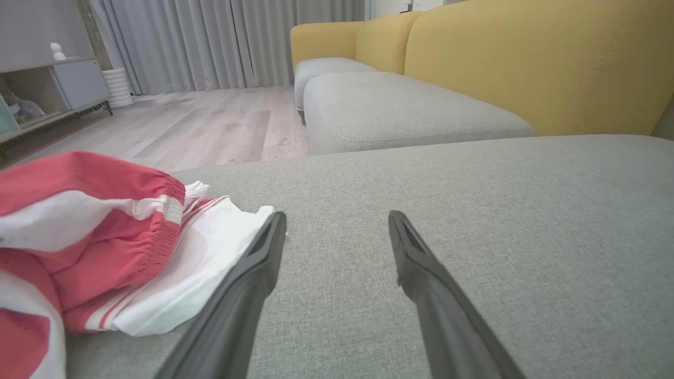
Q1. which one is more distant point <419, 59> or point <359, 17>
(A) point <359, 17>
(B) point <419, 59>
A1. A

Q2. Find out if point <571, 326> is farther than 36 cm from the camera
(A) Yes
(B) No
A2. B

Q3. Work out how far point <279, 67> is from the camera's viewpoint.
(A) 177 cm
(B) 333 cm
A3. B

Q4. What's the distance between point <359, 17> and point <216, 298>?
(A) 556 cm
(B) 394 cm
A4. B

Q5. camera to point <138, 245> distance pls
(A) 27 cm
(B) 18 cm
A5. B

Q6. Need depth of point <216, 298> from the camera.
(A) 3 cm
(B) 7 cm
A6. B

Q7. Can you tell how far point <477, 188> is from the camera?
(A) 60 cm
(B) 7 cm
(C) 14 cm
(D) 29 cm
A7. D

